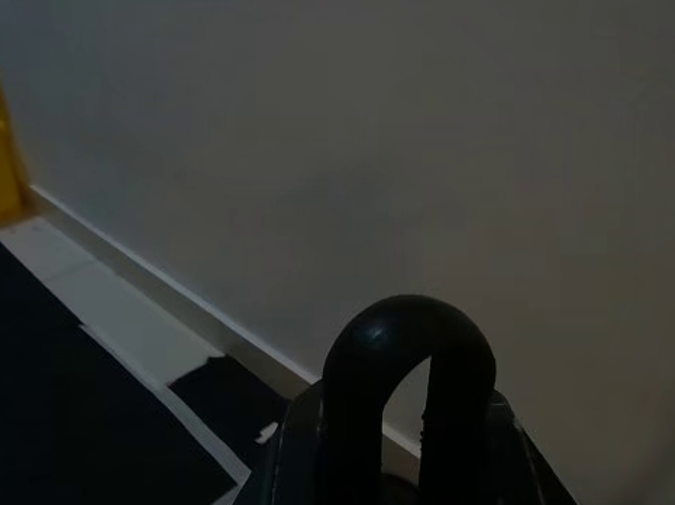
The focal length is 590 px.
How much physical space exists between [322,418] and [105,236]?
1396 mm

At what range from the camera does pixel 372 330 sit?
0.074 m

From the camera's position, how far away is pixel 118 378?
3.535 feet

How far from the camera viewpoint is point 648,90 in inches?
18.26

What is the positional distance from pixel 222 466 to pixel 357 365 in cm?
91.6

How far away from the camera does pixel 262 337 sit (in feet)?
3.383

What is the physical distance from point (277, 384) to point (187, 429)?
17.0 centimetres

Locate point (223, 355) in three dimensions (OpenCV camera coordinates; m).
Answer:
(-0.222, 0.201, 1.137)

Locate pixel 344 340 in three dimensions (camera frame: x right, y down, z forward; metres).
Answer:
(0.001, 0.012, 0.077)

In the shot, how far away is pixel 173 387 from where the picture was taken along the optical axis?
1.059m

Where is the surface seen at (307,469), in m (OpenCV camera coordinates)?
(-0.004, 0.026, 0.068)

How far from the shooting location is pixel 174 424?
0.984m

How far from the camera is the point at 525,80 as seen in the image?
52.9 cm

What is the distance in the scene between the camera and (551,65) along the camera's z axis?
1.666 feet

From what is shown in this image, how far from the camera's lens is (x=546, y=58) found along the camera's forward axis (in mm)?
509
